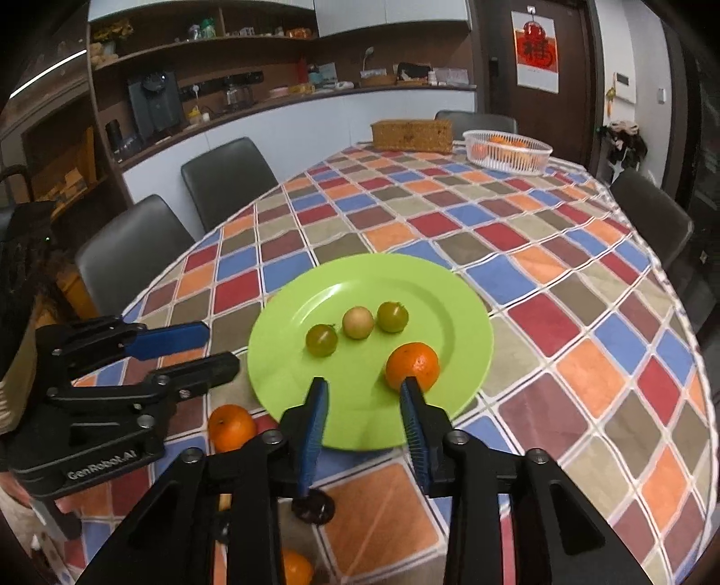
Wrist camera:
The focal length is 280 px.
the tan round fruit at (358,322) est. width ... 1 inch
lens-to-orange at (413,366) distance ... 7 inches
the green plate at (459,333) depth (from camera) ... 9 inches
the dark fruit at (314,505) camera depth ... 5 inches
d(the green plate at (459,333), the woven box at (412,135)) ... 29 inches
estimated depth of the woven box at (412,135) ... 28 inches
